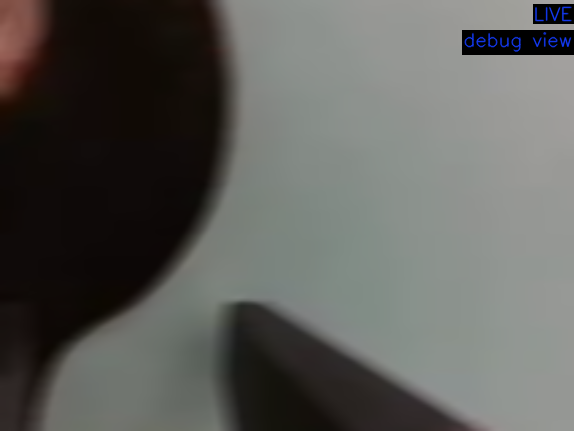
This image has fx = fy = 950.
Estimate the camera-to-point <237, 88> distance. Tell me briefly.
Point <237, 88> sits 0.12 m from the camera.
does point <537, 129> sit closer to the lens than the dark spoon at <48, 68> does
no
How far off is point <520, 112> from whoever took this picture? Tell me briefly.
The camera is separated from point <520, 112> by 0.12 m.
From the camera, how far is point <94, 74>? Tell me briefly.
Point <94, 74> is at a depth of 0.11 m.
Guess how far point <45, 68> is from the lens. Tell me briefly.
The camera sees point <45, 68> at a depth of 0.10 m.
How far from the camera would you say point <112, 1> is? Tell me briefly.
In camera coordinates, point <112, 1> has a depth of 0.11 m.
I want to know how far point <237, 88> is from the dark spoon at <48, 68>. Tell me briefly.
The distance separating point <237, 88> and the dark spoon at <48, 68> is roughly 0.02 m.
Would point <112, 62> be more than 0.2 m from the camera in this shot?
no
